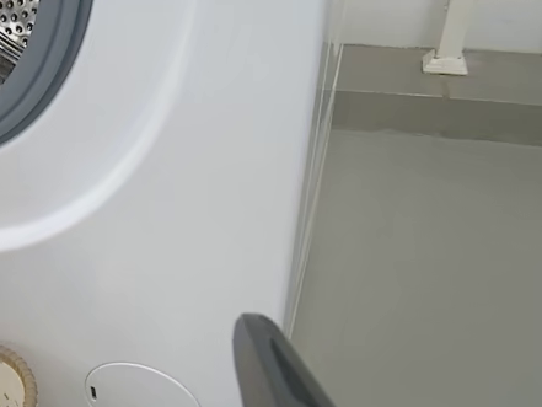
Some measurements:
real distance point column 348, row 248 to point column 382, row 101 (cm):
36.0
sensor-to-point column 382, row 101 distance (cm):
110.7
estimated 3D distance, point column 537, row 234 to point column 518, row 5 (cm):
49.7
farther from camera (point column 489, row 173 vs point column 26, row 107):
point column 489, row 173
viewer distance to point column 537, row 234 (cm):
90.2
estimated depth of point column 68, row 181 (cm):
40.3
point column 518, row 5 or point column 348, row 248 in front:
point column 348, row 248
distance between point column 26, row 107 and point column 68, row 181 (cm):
5.8
